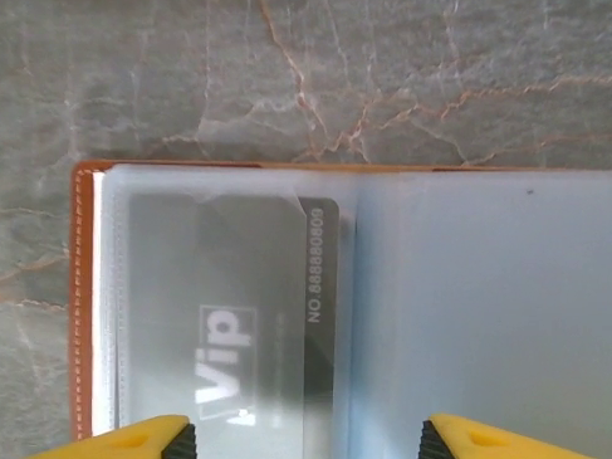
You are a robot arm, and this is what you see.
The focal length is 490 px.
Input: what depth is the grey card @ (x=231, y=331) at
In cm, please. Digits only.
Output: 12.1
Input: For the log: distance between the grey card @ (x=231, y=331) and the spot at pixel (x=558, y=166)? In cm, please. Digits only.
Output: 8.6
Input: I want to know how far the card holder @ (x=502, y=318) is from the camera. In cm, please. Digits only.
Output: 10.3
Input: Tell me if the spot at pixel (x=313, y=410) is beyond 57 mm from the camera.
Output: Yes.
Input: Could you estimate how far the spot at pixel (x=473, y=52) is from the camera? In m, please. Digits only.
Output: 0.117
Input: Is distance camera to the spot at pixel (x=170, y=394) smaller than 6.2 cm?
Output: No.
